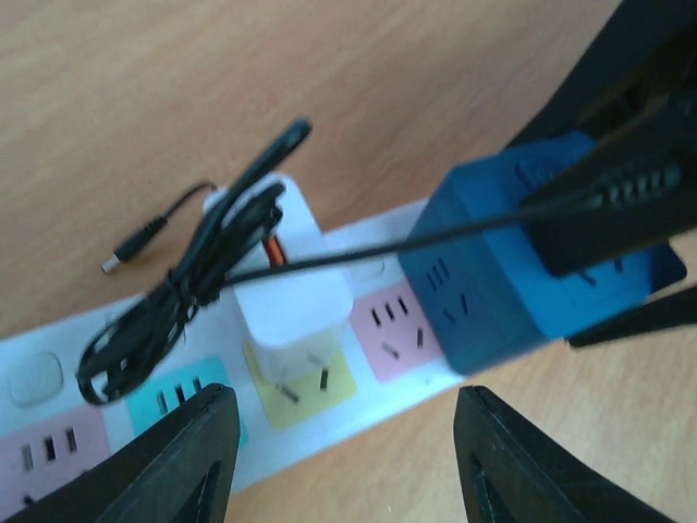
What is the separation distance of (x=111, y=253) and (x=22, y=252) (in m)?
0.038

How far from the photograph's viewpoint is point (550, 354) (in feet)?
0.679

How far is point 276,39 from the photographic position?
0.263 meters

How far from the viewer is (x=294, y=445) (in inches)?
6.07

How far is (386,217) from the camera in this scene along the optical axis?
0.220m

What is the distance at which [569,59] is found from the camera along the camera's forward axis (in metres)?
0.297

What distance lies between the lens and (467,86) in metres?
0.271

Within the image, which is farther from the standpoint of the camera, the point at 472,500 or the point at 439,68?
the point at 439,68

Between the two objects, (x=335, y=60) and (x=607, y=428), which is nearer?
(x=607, y=428)

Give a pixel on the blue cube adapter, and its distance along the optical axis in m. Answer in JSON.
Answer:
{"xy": [479, 283], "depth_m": 0.129}

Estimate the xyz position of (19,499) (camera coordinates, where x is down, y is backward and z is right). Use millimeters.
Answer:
(79, -140, -107)

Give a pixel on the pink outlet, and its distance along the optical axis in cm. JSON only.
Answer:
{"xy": [398, 328], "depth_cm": 17.0}

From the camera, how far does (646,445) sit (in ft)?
0.644

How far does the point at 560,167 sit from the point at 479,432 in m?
0.091

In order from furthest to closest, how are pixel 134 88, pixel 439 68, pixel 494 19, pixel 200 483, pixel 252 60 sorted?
pixel 494 19 → pixel 439 68 → pixel 252 60 → pixel 134 88 → pixel 200 483

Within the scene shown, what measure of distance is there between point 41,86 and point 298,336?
22.0 centimetres

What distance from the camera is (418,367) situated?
0.165 metres

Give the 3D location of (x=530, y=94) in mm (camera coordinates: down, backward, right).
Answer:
(-107, -277, 122)

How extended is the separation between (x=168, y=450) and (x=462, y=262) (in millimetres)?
98
